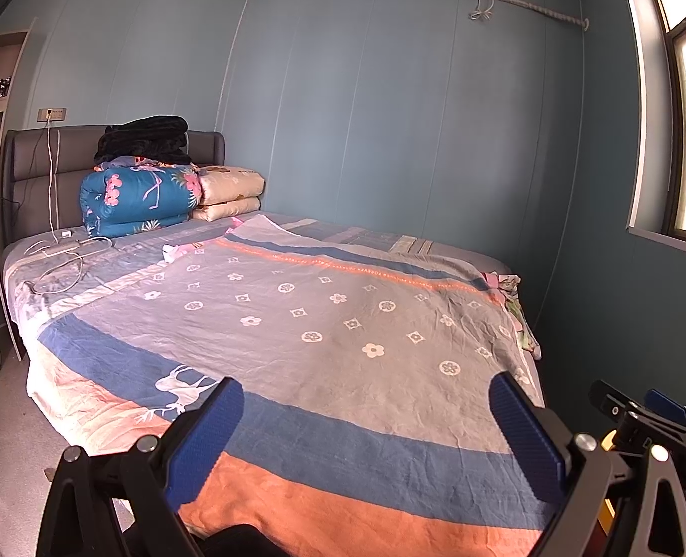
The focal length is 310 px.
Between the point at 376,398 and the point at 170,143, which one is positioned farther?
the point at 170,143

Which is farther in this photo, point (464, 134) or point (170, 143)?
point (464, 134)

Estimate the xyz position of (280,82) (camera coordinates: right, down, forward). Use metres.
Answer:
(-0.505, -1.506, 1.983)

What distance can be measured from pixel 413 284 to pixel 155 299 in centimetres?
74.7

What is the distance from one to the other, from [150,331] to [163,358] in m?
0.119

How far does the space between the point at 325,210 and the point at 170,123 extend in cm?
119.8

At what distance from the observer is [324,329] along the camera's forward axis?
0.684 meters

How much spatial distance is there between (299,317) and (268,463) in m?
0.424

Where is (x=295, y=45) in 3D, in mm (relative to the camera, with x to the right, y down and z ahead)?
(-398, -1790, 1849)

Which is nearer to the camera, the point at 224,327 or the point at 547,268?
the point at 224,327

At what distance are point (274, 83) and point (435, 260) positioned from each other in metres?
1.921

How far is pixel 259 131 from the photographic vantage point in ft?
7.092

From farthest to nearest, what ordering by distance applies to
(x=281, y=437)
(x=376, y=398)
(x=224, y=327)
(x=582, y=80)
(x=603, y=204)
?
(x=582, y=80), (x=603, y=204), (x=224, y=327), (x=376, y=398), (x=281, y=437)

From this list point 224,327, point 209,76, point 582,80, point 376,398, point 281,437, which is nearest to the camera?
point 281,437

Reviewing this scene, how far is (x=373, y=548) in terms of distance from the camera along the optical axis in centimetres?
21.5

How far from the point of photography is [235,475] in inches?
11.24

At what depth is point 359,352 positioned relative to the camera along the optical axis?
606mm

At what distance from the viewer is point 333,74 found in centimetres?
181.2

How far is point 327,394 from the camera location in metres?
0.471

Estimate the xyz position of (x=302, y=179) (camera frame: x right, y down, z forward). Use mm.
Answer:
(-296, -706, 2116)

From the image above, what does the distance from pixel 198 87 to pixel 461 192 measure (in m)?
2.217

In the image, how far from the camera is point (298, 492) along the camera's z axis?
0.916 ft

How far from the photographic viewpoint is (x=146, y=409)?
34.7 cm
